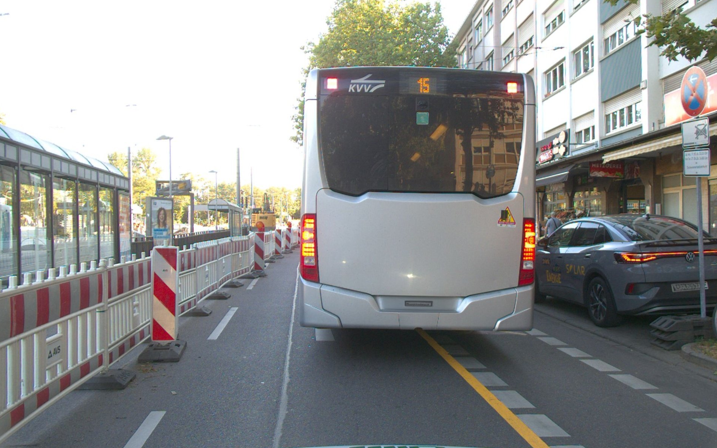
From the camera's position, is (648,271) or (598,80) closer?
(648,271)

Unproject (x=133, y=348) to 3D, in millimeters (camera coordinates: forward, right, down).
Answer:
(6680, -2458, 1299)

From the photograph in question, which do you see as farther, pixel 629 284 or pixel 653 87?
pixel 653 87

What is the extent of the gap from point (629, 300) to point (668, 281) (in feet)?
1.85

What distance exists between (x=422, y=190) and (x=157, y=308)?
3246mm

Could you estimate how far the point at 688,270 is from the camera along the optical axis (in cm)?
824

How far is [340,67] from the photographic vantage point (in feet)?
20.7

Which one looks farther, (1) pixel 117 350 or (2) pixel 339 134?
(1) pixel 117 350

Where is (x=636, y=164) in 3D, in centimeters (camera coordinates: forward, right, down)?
(2064, 951, -195)

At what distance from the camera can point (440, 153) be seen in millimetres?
6288

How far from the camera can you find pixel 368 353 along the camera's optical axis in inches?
244

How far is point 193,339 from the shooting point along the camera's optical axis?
7644 millimetres

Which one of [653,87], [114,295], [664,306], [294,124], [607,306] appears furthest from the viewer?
[294,124]

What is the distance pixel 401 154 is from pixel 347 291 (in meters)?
1.46

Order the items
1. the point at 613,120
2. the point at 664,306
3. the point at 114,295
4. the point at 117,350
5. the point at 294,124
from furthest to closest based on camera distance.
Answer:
1. the point at 294,124
2. the point at 613,120
3. the point at 664,306
4. the point at 117,350
5. the point at 114,295

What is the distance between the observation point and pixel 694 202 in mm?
17780

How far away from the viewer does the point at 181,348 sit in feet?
22.8

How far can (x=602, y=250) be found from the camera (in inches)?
357

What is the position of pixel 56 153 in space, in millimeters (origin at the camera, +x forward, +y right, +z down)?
(11845, -5853, -1296)

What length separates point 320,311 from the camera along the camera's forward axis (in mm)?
6273

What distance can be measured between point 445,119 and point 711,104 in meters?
3.39

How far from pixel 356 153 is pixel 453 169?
1.01 metres

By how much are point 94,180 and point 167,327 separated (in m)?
7.93
